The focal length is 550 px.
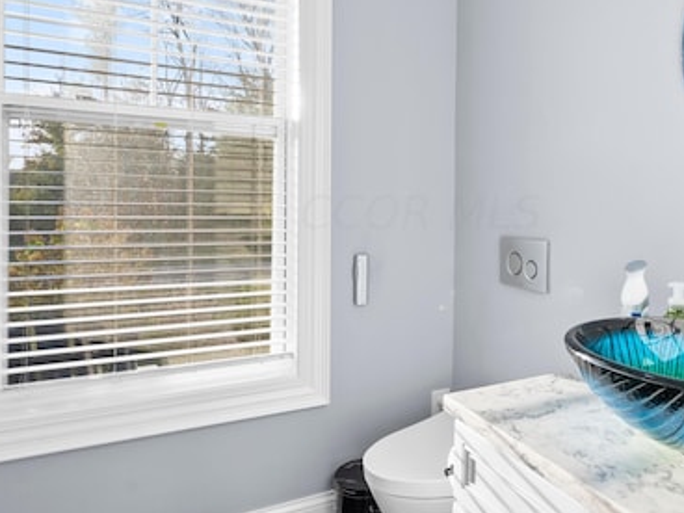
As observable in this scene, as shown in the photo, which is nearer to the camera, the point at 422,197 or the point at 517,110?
the point at 517,110

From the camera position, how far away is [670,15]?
3.65 ft

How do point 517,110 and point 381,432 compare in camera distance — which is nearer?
point 517,110

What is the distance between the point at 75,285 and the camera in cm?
166

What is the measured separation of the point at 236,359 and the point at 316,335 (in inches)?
10.2

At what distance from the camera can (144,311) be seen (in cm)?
174

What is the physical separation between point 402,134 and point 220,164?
2.04 ft

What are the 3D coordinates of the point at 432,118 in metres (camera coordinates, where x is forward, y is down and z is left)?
(1.94, -0.50, -0.33)

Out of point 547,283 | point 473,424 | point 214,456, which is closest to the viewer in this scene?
point 473,424

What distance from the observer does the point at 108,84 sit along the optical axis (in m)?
1.65

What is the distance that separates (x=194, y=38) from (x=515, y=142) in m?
1.04

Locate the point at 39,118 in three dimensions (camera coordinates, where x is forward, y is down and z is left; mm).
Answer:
(1594, -381, 801)

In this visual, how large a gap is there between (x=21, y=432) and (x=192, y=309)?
505 millimetres

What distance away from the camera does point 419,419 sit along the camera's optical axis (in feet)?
6.74

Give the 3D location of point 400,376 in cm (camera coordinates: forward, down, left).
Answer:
(201, 43, -22)

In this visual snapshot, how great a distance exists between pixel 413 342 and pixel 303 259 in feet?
1.72

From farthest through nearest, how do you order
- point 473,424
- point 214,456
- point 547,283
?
point 214,456 → point 547,283 → point 473,424

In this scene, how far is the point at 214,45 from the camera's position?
173 centimetres

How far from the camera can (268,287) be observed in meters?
1.88

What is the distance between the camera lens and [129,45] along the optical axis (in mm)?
1653

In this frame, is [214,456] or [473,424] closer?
[473,424]

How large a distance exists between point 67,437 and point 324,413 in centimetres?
73

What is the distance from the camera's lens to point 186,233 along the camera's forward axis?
176 cm
